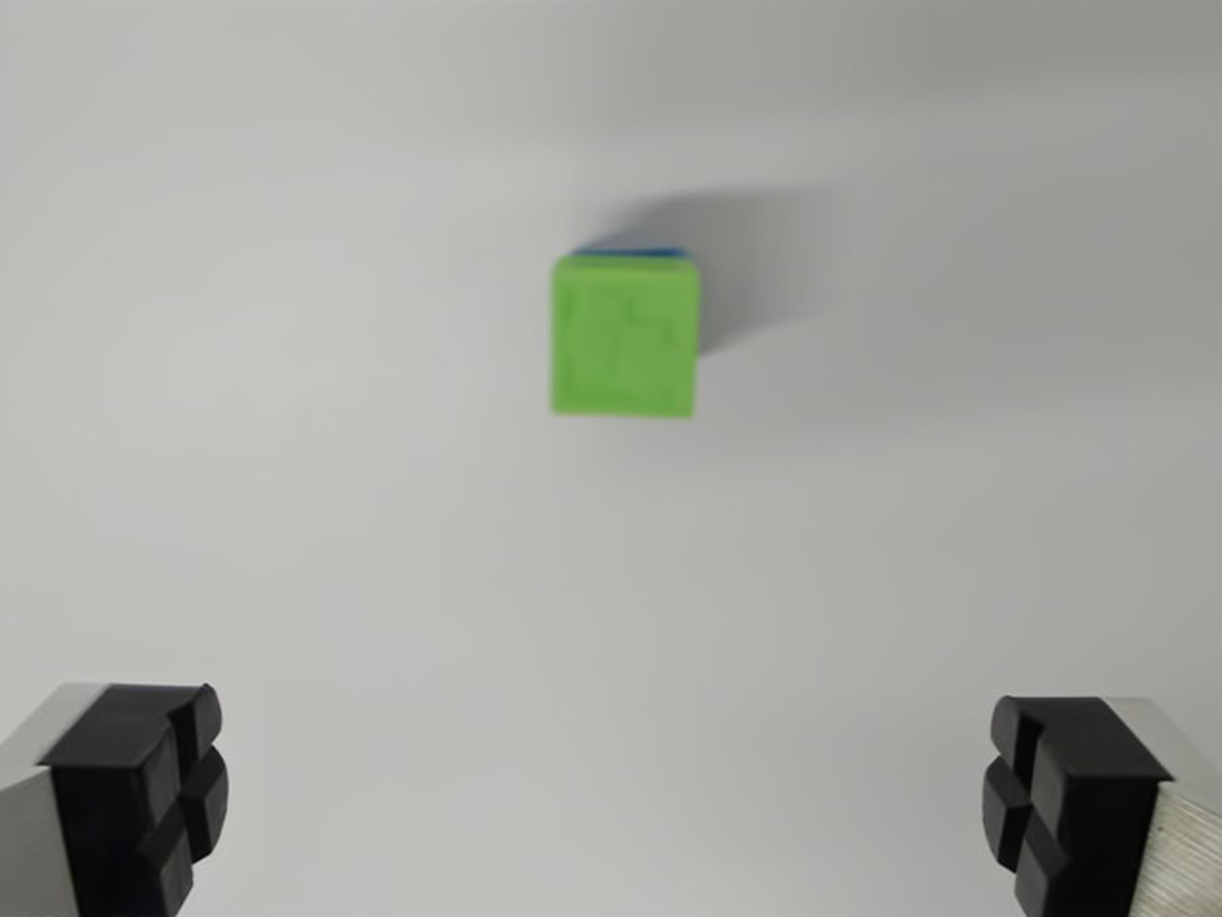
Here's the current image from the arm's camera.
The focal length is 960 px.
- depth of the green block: 14.0 in.
